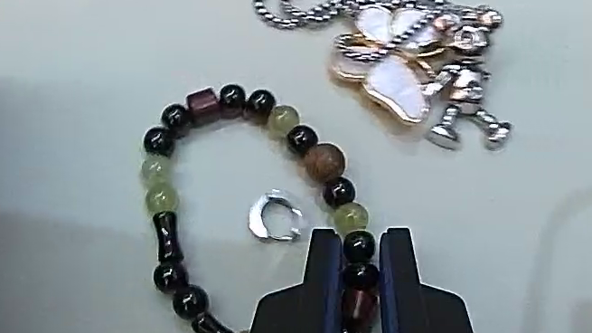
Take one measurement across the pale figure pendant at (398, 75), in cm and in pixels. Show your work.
True span ~ 4.6 cm
Edges: (333, 74), (488, 78)
Apparent span = sqrt((488 - 333)**2 + (78 - 74)**2) = 155 px
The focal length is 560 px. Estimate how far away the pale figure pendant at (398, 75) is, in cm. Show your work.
Depth = focal length * true span / apparent span = 560 * 4.6 / 155 = 16.6 cm
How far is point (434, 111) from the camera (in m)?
0.156
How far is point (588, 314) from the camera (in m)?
0.132
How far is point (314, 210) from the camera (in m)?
0.135
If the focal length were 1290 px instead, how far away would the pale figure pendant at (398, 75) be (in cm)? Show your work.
Depth = focal length * true span / apparent span = 1290 * 4.6 / 155 = 38.3 cm
